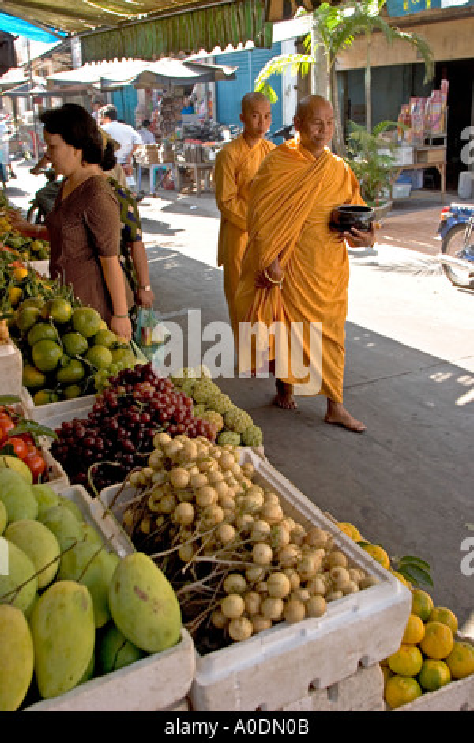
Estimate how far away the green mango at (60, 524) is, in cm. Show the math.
Endpoints: (51, 506), (75, 543)
Real span ≈ 8.3 cm
Span in the image = √((75 − 51)² + (543 − 506)²) = 44 px
Focal length ≈ 650 px
Distance = focal length × real span ÷ span in the image = 650 × 8.3 ÷ 44 = 122.6 cm
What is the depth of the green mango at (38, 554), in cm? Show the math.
Endpoints: (14, 521), (51, 581)
Real span ≈ 12.0 cm
Span in the image = √((51 − 14)² + (581 − 521)²) = 70 px
Distance = focal length × real span ÷ span in the image = 650 × 12.0 ÷ 70 = 111.4 cm
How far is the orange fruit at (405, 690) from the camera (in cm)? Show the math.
Endpoints: (384, 692), (422, 692)
Real span ≈ 9.3 cm
Span in the image = 422 − 384 = 38 px
Distance = focal length × real span ÷ span in the image = 650 × 9.3 ÷ 38 = 159.1 cm
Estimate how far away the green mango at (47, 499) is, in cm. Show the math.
Endpoints: (33, 485), (40, 517)
Real span ≈ 6.7 cm
Span in the image = √((40 − 33)² + (517 − 485)²) = 33 px
Distance = focal length × real span ÷ span in the image = 650 × 6.7 ÷ 33 = 132.0 cm
